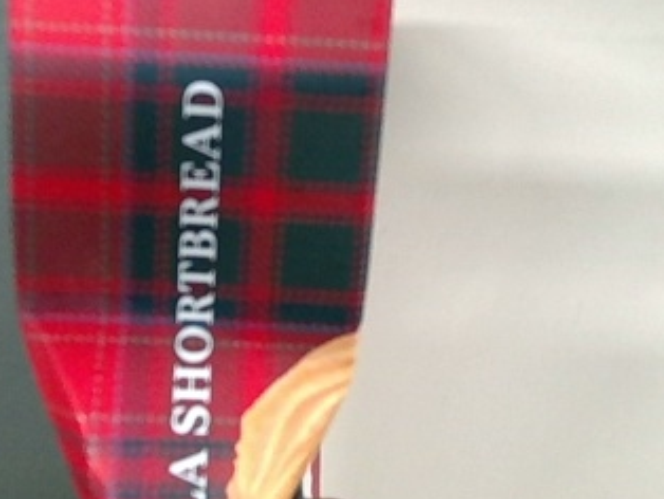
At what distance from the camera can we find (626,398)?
0.302m

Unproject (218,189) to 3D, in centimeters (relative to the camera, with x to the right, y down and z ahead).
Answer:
(-1.2, -0.7, 8.7)

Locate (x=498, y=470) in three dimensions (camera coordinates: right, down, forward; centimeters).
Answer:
(5.9, 7.8, 30.2)

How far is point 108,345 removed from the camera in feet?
0.295

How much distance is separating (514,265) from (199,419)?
20.9cm

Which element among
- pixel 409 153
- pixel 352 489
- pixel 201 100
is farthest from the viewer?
pixel 352 489

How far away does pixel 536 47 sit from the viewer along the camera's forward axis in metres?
0.270

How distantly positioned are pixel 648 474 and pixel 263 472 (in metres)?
0.252

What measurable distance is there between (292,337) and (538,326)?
214 millimetres

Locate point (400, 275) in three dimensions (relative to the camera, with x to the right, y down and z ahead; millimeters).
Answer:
(23, 9, 282)

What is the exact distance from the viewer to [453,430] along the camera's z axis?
297 mm

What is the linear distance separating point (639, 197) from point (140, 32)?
0.239m

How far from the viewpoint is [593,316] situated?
29.4 centimetres

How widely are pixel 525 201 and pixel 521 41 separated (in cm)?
5.4

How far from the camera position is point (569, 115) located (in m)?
0.277

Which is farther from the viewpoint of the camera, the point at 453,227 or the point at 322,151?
the point at 453,227

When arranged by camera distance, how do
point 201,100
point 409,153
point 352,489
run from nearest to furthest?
1. point 201,100
2. point 409,153
3. point 352,489

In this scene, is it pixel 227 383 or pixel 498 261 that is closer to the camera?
pixel 227 383

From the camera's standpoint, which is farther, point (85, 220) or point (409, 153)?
point (409, 153)

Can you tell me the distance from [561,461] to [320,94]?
251mm

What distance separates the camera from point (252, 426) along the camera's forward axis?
0.309 feet

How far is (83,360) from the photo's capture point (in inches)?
3.54

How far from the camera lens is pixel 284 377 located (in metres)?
0.093
